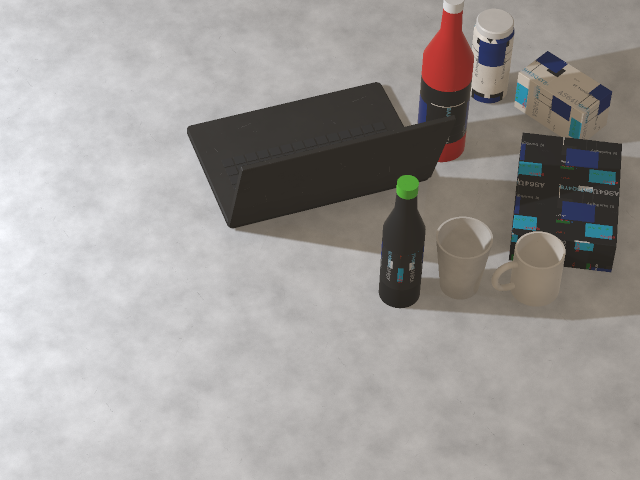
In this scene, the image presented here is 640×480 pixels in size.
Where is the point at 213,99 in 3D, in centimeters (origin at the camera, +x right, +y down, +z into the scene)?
(-16.8, -22.2, 316.5)

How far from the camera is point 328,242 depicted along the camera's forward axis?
296.8 centimetres

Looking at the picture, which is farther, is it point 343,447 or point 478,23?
point 478,23

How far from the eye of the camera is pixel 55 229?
2974mm

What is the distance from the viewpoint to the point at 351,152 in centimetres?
285.8

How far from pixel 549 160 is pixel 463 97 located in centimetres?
16.1

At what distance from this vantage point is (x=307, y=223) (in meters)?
2.99

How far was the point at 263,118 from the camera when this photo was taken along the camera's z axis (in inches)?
122.90

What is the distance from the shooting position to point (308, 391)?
278.3 centimetres

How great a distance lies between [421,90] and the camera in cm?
300.9

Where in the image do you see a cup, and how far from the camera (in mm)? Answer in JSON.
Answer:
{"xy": [462, 255], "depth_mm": 2914}

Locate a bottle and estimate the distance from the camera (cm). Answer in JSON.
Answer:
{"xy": [448, 78], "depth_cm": 295.1}

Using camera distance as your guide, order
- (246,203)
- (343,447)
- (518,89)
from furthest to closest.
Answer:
(518,89) > (246,203) > (343,447)

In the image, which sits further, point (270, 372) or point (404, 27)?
point (404, 27)

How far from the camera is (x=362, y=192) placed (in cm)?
301.7

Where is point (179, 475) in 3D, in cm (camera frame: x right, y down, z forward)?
(-18.8, 31.5, 268.4)

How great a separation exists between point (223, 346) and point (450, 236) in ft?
1.19

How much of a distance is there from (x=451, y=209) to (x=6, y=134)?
2.291 feet

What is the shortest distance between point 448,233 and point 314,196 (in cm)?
22.0
